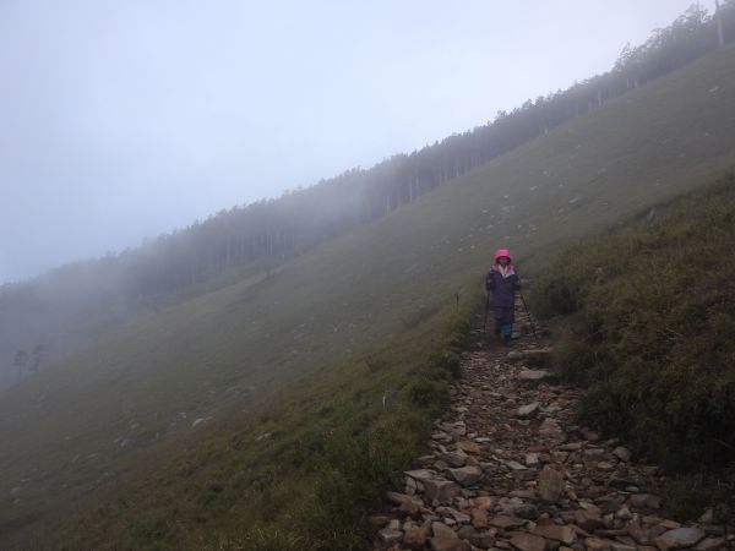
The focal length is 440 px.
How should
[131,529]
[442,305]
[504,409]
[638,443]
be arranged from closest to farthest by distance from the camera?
1. [638,443]
2. [504,409]
3. [131,529]
4. [442,305]

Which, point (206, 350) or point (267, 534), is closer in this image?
point (267, 534)

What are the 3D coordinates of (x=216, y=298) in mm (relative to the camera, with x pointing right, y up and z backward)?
(-27435, -4110, -79875)

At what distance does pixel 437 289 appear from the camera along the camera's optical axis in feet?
101

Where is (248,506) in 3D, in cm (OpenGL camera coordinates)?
(-231, -447, -853)

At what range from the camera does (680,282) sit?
8445 mm

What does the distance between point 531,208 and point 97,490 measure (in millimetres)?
41489

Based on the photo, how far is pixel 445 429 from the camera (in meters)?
7.73

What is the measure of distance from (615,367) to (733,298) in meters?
2.05

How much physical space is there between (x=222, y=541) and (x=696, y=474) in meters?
6.17

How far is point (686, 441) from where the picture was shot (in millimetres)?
5590

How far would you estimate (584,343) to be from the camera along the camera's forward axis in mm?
9039

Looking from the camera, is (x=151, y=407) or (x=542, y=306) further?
(x=151, y=407)

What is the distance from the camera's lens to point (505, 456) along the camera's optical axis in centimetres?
682

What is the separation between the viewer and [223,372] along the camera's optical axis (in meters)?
35.2

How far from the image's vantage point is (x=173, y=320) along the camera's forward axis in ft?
243

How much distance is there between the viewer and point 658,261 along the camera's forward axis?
33.8ft

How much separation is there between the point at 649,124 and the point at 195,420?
56846mm

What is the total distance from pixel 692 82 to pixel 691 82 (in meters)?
0.35

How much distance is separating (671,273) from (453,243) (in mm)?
37734

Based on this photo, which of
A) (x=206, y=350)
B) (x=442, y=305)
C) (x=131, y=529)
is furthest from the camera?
(x=206, y=350)

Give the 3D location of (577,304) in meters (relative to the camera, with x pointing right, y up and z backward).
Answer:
(5.66, -0.78, -11.86)

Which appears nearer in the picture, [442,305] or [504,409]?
[504,409]
